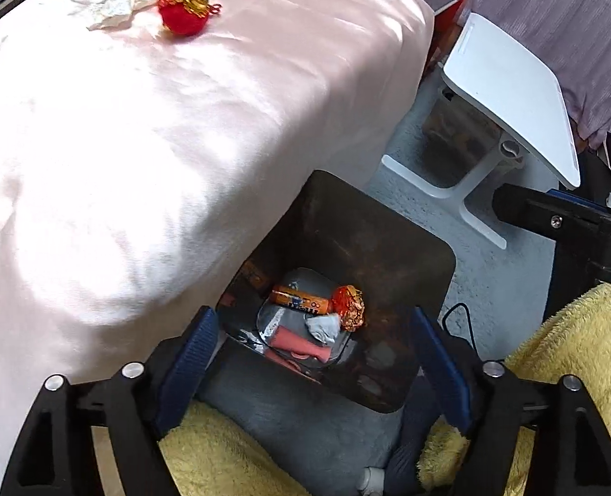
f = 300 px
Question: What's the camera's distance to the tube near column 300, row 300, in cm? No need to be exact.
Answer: 48 centimeters

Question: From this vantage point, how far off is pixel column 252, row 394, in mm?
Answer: 431 millimeters

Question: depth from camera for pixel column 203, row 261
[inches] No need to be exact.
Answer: 5 inches

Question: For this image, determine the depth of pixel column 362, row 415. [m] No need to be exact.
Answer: 0.45 meters

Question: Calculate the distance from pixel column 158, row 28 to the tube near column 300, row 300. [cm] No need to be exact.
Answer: 41 centimeters

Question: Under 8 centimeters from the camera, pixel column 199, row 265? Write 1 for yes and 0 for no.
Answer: 0

